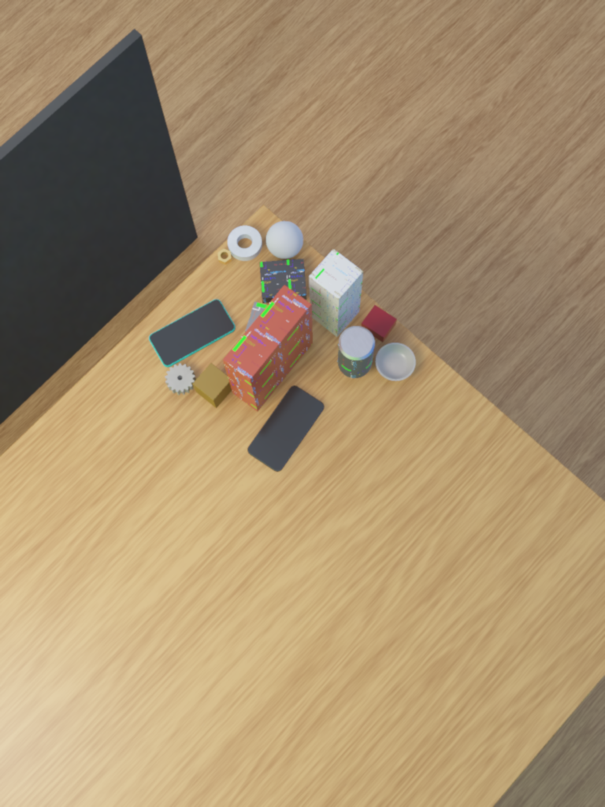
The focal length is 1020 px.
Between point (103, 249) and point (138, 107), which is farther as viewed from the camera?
point (103, 249)

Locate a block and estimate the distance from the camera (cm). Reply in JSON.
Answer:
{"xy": [213, 385], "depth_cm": 190.2}

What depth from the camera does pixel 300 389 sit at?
1.949 meters

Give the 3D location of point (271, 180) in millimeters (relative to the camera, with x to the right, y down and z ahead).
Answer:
(-85, -608, 2774)

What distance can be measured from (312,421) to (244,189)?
105.5 cm

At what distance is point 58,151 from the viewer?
6.364ft

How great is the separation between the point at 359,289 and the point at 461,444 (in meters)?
0.352

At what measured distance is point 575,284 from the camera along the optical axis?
8.783 ft

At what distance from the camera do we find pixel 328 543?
6.159ft

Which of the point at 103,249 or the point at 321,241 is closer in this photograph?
the point at 103,249

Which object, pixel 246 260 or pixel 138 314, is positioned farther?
pixel 138 314

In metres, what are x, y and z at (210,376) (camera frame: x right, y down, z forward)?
(-0.172, -0.051, 1.907)

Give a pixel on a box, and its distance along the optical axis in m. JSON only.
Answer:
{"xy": [281, 277], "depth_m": 1.991}

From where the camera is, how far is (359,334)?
1.856 metres

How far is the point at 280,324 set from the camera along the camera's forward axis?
1768mm

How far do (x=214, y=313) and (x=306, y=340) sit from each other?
0.668 ft

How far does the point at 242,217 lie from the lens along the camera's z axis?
274.6 centimetres

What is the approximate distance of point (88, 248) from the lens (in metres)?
2.303

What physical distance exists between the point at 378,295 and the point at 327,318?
2.539ft
